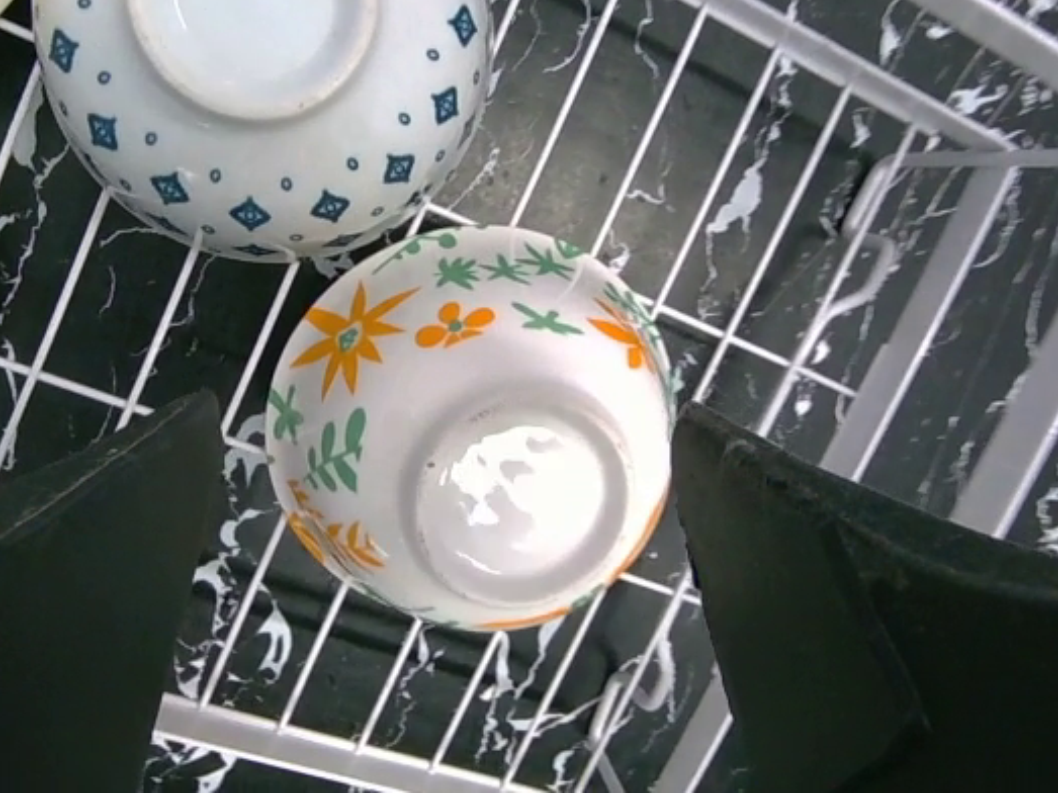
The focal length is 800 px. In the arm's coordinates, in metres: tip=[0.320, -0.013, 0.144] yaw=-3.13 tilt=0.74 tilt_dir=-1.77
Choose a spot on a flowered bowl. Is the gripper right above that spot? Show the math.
Flowered bowl: pixel (474, 403)
Going straight down, the gripper lands at: (415, 371)
Error right in the picture ~ 0.012 m
Error up in the picture ~ -0.006 m
Picture right, in the arm's axes = (cos(yaw), sin(yaw)) = (cos(-3.13), sin(-3.13)) = (-1.000, -0.012)
Picture up, in the arm's axes = (-sin(yaw), cos(yaw)) = (0.012, -1.000)
Move = error right * picture right + error up * picture up = 0.012 * (-1.000, -0.012) + (-0.006) * (0.012, -1.000) = (-0.012, 0.006) m
Goal = tip + move = (0.320, -0.013) + (-0.012, 0.006) = (0.308, -0.007) m
Distance to move = sqrt((-0.012)**2 + 0.006**2) = 0.013 m
Lined up (within 0.02 m)? 0.013 < 0.02, so yes
